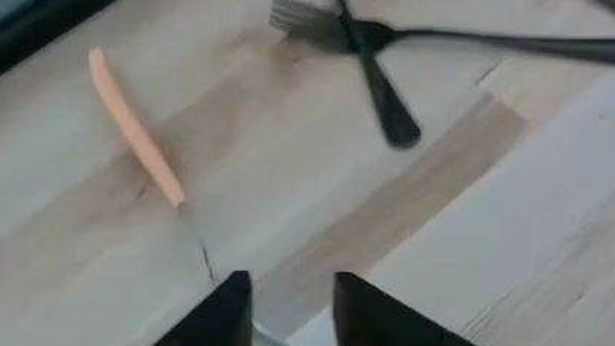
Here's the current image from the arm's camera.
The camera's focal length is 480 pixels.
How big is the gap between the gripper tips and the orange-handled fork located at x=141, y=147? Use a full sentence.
The gap between the jaw tips and the orange-handled fork located at x=141, y=147 is about 16 centimeters.

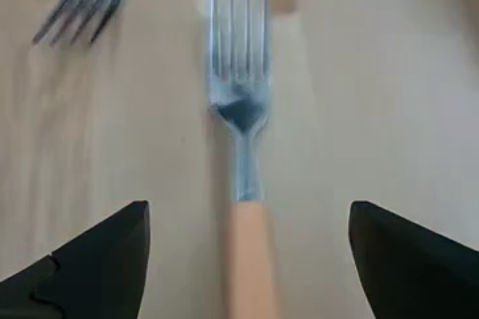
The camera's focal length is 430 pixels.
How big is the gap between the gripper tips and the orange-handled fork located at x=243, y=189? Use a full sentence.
The gap between the jaw tips and the orange-handled fork located at x=243, y=189 is about 4 centimeters.

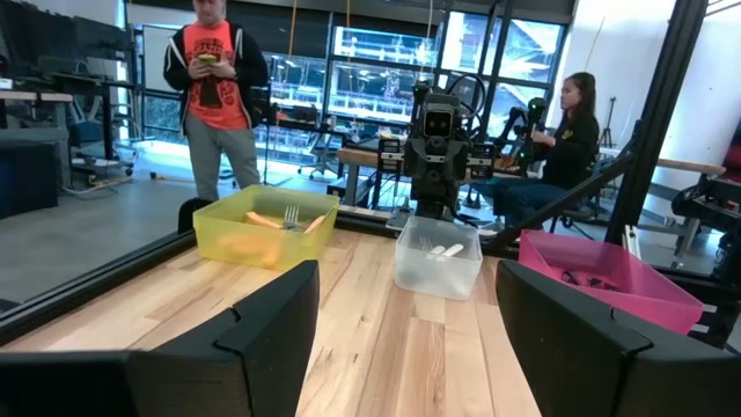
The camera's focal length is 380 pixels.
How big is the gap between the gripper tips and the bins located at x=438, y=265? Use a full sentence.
The gap between the jaw tips and the bins located at x=438, y=265 is about 44 centimeters.

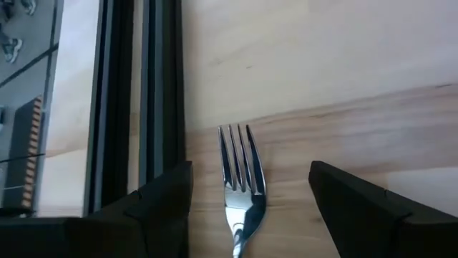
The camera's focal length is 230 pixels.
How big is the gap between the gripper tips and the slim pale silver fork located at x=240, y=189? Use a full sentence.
The gap between the jaw tips and the slim pale silver fork located at x=240, y=189 is about 2 centimeters.

